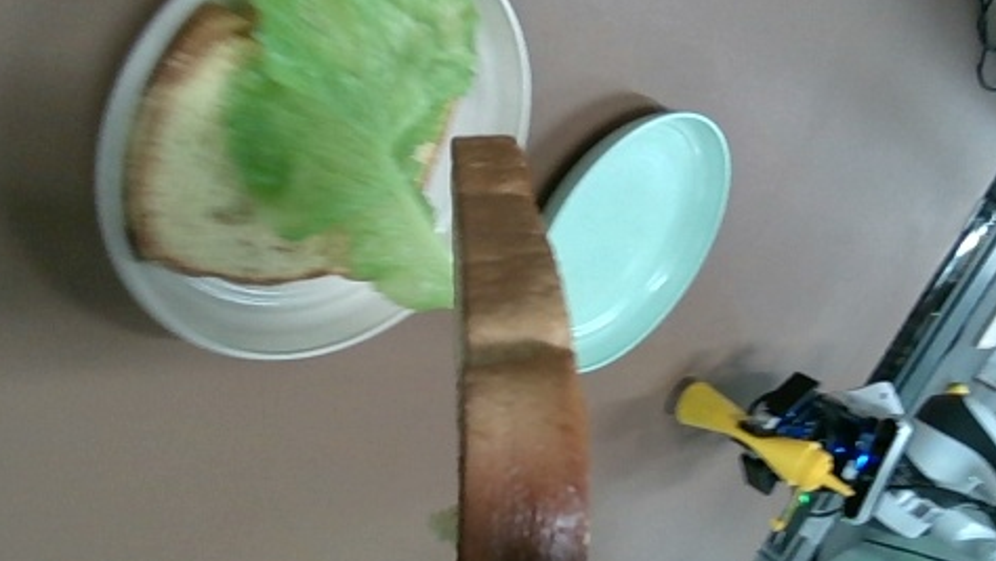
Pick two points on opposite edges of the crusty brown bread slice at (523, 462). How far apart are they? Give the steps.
Real size ≈ 1.7 cm
Edge pixels: (460, 463), (586, 462)
Size in pixels = √((586 − 460)² + (463 − 462)²) = 126 px
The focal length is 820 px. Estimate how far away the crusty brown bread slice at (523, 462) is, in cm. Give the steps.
Distance from the camera = focal length × real size ÷ size in pixels = 820 × 1.7 ÷ 126 = 11.1 cm
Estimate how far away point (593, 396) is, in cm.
69.4
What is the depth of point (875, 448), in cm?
82.0
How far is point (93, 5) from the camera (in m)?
0.271
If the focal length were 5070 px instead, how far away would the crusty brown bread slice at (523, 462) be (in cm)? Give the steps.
Distance from the camera = focal length × real size ÷ size in pixels = 5070 × 1.7 ÷ 126 = 68.4 cm
